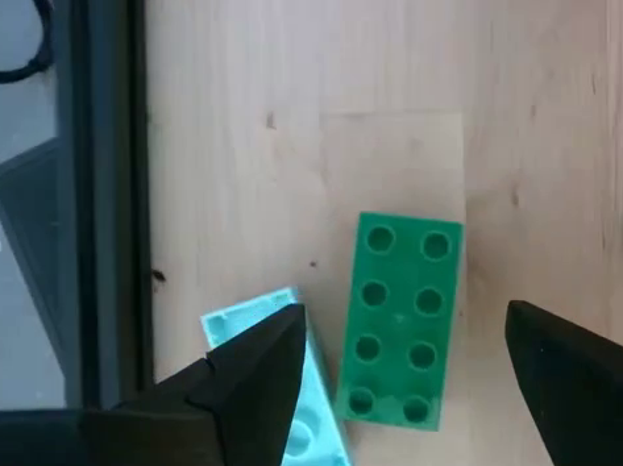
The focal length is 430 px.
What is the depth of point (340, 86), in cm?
14.3
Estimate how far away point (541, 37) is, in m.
0.137
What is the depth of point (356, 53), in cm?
14.3
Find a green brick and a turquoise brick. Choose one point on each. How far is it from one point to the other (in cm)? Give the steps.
Green brick: pixel (399, 320), depth ≈ 12.0 cm
Turquoise brick: pixel (315, 419), depth ≈ 13.5 cm
Offset in the image plane ≈ 4.3 cm
Depth offset = 13.5 - 12.0 = 1.5 cm
Total distance = √(offset in the image plane² + depth offset²) = √(4.3² + 1.5²) = 4.6 cm
